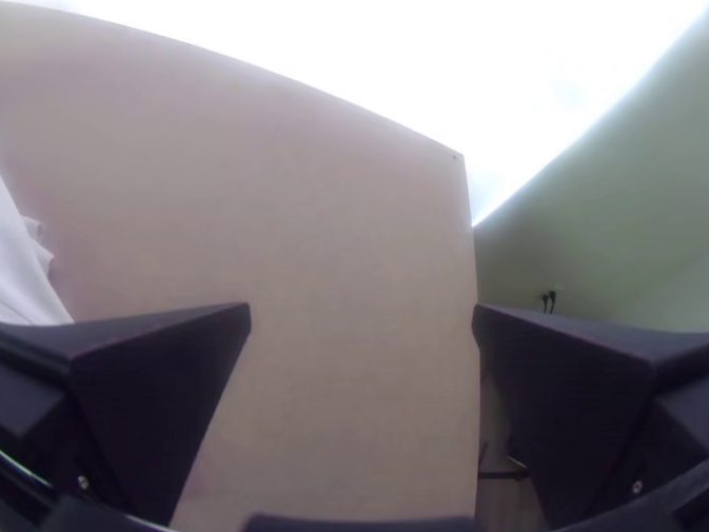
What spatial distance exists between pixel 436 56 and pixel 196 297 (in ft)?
2.001

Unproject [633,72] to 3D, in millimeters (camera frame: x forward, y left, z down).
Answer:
(504, -588, -383)

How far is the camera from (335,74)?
2.225ft

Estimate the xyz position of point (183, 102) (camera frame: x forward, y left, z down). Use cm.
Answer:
(38.1, 21.5, -19.6)

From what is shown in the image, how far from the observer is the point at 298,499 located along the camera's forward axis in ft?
0.842

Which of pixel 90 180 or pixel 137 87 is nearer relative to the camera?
pixel 90 180

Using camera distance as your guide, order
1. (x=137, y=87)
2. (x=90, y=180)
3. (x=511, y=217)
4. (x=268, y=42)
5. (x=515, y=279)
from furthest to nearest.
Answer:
1. (x=515, y=279)
2. (x=511, y=217)
3. (x=268, y=42)
4. (x=137, y=87)
5. (x=90, y=180)

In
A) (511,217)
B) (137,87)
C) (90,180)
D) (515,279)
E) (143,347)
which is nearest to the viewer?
(143,347)

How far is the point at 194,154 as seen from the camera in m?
0.359

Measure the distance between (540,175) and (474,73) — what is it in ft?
1.102

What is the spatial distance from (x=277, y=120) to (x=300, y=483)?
40.8cm

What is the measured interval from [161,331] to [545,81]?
0.782 metres

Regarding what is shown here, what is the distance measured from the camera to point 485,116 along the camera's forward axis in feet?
2.299

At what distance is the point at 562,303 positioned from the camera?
52.00 inches

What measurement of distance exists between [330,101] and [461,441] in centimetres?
47.6

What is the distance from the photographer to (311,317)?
1.108 ft

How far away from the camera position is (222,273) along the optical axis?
320 millimetres

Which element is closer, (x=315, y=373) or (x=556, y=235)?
(x=315, y=373)

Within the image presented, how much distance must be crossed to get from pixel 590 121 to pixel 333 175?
63.2cm

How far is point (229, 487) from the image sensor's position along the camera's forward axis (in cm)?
24.0

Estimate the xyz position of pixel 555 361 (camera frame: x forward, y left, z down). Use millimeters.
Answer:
(66, -42, 21)

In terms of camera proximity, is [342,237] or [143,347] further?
[342,237]

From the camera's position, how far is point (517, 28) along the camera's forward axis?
51.7 centimetres
